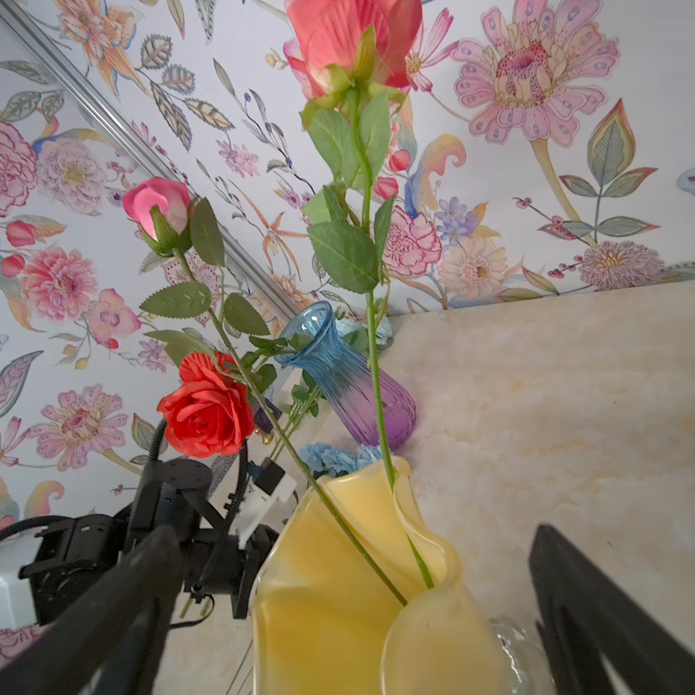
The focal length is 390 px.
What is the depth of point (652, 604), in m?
0.303
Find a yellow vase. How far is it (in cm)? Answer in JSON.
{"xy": [340, 640], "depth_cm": 26.4}
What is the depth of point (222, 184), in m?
0.802
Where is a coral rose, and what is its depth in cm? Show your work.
Position in the image: (205, 411)
Endpoints: (176, 391), (242, 441)
Size in pixels = √((242 − 176)² + (441 − 391)²) = 83 px
Physical size ≈ 6.5 cm
Depth = focal length × physical size ÷ size in pixels = 390 × 6.5 ÷ 83 = 30.5 cm
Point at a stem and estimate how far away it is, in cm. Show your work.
Position in the image: (541, 150)
Endpoints: (537, 139), (571, 219)
Size in pixels = √((571 − 537)² + (219 − 139)²) = 87 px
Physical size ≈ 10.2 cm
Depth = focal length × physical size ÷ size in pixels = 390 × 10.2 ÷ 87 = 45.7 cm
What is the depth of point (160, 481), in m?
0.392
